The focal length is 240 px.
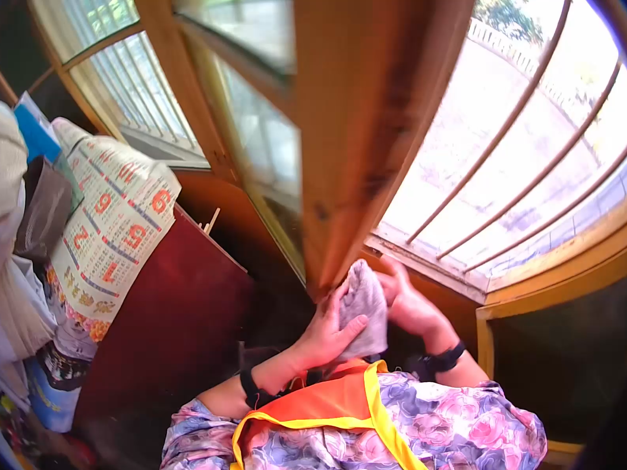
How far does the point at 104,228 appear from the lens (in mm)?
214

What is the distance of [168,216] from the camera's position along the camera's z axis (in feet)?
0.965

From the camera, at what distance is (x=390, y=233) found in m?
0.683

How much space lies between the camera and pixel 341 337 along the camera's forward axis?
325 millimetres

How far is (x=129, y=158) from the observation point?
0.261 metres

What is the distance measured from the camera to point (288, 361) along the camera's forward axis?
12.24 inches

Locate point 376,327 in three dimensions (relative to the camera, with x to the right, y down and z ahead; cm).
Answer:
(9.1, 13.1, 32.1)

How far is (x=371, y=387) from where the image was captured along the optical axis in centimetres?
24.5

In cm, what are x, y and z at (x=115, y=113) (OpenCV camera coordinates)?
(-100.5, -62.3, 81.1)

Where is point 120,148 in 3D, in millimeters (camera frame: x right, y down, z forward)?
(-299, -133, 270)

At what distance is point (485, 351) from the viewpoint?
52.1 centimetres

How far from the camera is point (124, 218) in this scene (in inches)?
8.81
